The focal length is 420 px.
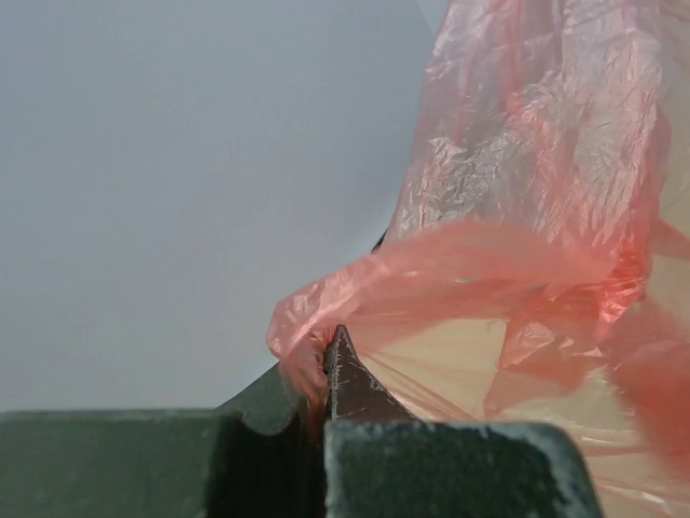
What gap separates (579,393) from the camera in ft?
0.750

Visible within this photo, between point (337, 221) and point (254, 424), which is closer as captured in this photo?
point (254, 424)

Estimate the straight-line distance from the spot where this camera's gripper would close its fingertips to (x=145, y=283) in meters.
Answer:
0.530

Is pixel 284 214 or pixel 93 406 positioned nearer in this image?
pixel 93 406

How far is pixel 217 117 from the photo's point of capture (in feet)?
2.031

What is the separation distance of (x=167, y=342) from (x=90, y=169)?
0.262 m

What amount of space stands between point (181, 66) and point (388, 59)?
38.4cm

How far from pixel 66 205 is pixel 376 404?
0.585 meters

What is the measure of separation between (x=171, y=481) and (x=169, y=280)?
0.636m

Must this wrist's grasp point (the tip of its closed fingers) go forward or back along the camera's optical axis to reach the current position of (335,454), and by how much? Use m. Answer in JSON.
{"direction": "back", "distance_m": 0.115}

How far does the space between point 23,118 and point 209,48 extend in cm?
25.4

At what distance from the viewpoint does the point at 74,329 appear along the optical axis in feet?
1.808

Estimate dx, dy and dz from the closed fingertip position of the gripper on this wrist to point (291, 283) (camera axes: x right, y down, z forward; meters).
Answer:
(-0.096, 0.012, 0.582)

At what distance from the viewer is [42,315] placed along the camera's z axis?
0.528 m

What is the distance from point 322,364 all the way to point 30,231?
1.845 ft

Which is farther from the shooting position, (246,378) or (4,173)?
(246,378)

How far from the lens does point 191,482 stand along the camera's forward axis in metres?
0.030

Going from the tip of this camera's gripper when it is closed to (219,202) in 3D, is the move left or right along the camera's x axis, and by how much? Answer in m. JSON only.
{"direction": "left", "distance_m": 0.193}

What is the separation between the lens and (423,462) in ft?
0.104

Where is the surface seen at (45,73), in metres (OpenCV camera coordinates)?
(-0.365, -0.225, 0.496)

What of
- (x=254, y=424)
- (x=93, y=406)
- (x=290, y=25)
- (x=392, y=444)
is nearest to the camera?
(x=392, y=444)

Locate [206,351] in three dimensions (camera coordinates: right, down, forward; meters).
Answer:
(-0.229, 0.140, 0.660)

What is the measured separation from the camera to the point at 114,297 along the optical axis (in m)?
0.573

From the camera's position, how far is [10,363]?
0.516 m

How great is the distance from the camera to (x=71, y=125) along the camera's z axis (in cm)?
51.8

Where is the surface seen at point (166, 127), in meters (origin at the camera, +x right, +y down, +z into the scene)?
(-0.258, -0.187, 0.581)

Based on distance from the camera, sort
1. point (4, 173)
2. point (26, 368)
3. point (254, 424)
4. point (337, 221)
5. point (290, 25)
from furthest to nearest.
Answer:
point (337, 221), point (290, 25), point (26, 368), point (4, 173), point (254, 424)
